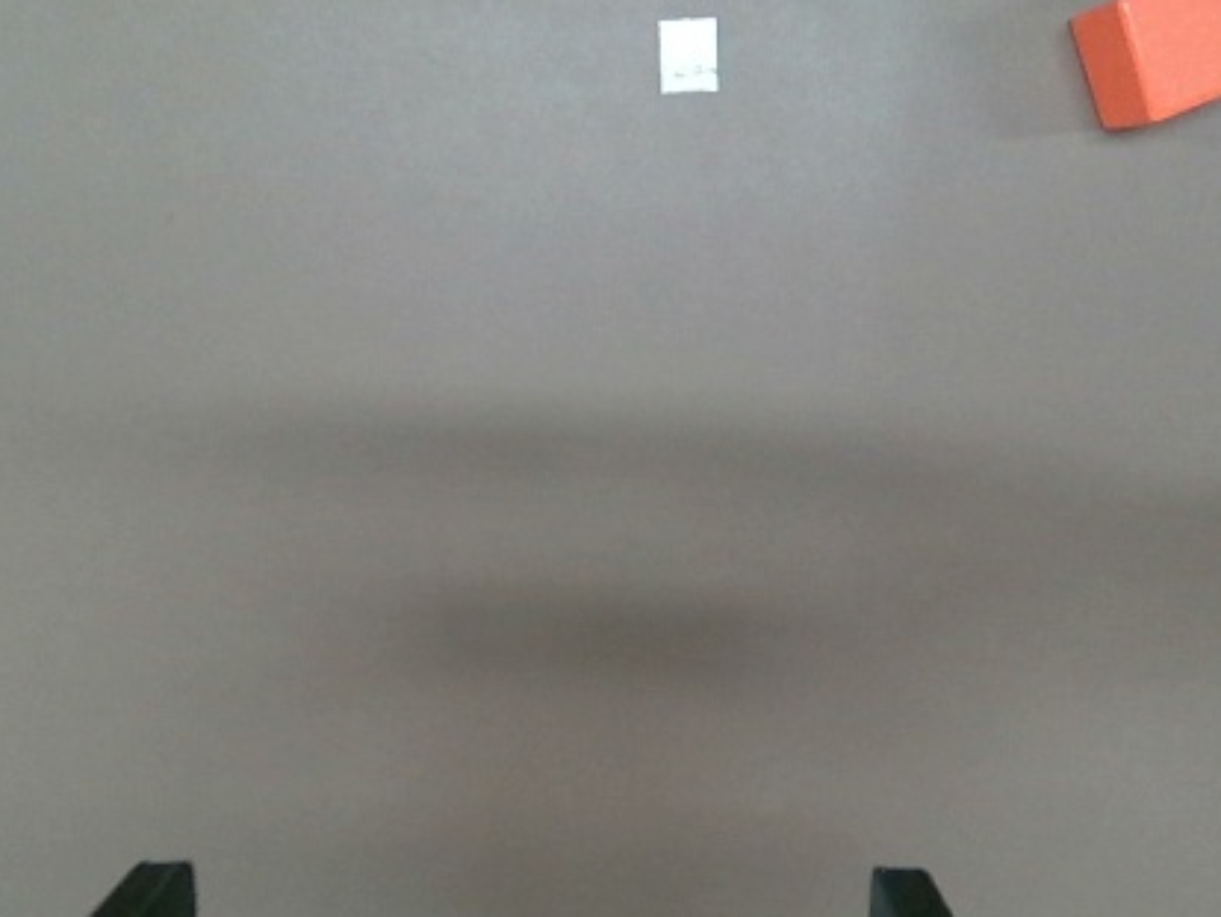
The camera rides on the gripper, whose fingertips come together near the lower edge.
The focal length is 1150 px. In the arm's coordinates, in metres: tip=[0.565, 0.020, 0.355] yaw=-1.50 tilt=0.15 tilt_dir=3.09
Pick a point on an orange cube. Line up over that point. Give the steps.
Orange cube: at (1178, 42)
Where the gripper would land: (599, 408)
Error right in the picture ~ 0.225 m
Error up in the picture ~ 0.148 m
Picture right, in the arm's axes = (cos(yaw), sin(yaw)) = (cos(-1.50), sin(-1.50)) = (0.071, -0.997)
Picture up, in the arm's axes = (-sin(yaw), cos(yaw)) = (0.997, 0.071)
Move = error right * picture right + error up * picture up = 0.225 * (0.071, -0.997) + 0.148 * (0.997, 0.071) = (0.164, -0.214) m
New position = tip + move = (0.565, 0.020) + (0.164, -0.214) = (0.729, -0.194) m
Length of the move = sqrt(0.164**2 + (-0.214)**2) = 0.270 m
Already lined up (within 0.02 m)? 0.270 >= 0.02, so no
